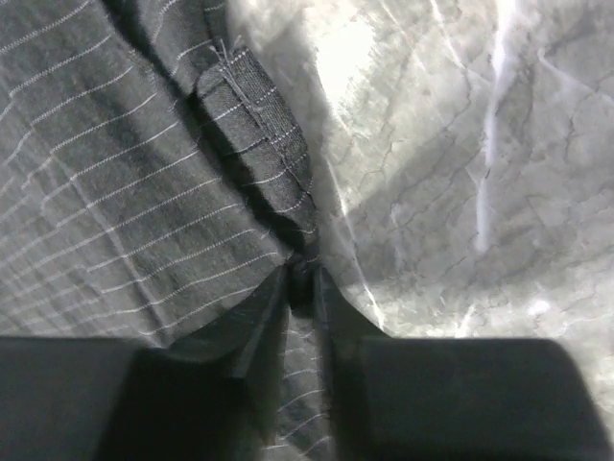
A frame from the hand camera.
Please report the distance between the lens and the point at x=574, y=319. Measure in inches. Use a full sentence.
The point at x=574, y=319 appears at a camera distance of 4.7 inches.
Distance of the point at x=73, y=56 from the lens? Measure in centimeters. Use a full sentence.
The range from the camera to the point at x=73, y=56 is 13.7 centimeters.
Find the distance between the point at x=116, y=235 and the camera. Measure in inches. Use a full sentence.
From the lens, the point at x=116, y=235 is about 6.5 inches away.
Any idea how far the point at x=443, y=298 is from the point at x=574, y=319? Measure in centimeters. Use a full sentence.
The actual distance between the point at x=443, y=298 and the point at x=574, y=319 is close to 4.1 centimeters.
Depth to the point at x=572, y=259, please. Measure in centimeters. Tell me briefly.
The depth of the point at x=572, y=259 is 11.1 centimeters.
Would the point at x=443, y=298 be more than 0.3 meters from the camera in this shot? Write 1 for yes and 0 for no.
0
